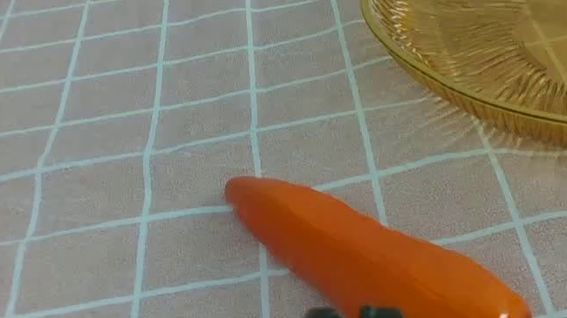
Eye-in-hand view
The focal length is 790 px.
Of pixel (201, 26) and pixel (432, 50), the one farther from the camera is pixel (201, 26).
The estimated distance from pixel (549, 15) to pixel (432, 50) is 0.064 metres.
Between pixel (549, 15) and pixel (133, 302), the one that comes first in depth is pixel (133, 302).
